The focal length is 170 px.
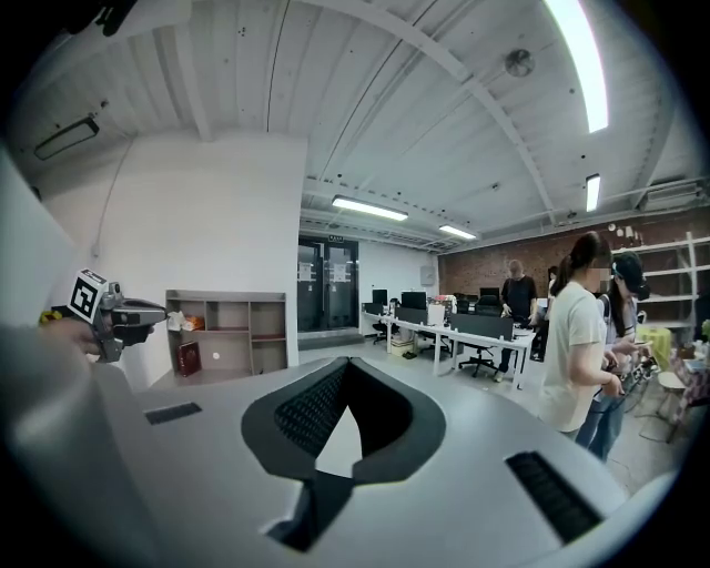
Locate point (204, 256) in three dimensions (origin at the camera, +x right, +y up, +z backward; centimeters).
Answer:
(-109.5, 16.7, -101.2)

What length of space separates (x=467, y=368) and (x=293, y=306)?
2.821 meters

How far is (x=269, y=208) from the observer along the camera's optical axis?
1.224 metres

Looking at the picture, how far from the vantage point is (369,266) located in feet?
14.822

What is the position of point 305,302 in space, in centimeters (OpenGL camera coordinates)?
(-108.8, -54.5, -387.0)

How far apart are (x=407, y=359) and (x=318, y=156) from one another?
3.491 meters

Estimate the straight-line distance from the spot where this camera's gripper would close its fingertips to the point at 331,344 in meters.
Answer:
4.012

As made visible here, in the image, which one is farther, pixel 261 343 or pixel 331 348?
pixel 331 348

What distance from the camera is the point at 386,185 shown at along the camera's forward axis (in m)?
2.294

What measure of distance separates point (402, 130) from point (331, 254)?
3187 mm

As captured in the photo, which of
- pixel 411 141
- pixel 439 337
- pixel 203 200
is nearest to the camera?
pixel 203 200

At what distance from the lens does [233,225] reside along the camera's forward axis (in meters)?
1.108

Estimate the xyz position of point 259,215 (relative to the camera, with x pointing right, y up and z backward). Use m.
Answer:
(-0.735, 0.504, -1.191)

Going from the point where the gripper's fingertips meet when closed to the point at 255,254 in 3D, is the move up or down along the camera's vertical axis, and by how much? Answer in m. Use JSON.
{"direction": "up", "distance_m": 0.241}

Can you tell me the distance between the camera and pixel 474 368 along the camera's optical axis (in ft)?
7.190

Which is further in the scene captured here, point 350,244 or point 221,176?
point 350,244

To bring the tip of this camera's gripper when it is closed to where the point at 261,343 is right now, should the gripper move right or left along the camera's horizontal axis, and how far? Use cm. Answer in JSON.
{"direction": "left", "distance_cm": 68.4}

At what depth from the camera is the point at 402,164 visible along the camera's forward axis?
180.3 centimetres

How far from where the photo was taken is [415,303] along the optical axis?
2.755 m

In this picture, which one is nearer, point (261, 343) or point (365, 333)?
point (261, 343)

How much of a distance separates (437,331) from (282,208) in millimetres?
2374

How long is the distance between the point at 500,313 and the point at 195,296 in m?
3.762

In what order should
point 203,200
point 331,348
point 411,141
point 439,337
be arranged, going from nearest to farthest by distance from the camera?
point 203,200 < point 411,141 < point 439,337 < point 331,348

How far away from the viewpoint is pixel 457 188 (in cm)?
213.6

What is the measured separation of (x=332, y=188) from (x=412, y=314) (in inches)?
92.86

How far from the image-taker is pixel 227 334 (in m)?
1.061

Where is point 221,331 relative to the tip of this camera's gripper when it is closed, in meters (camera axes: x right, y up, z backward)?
(-0.887, -0.304, -0.851)
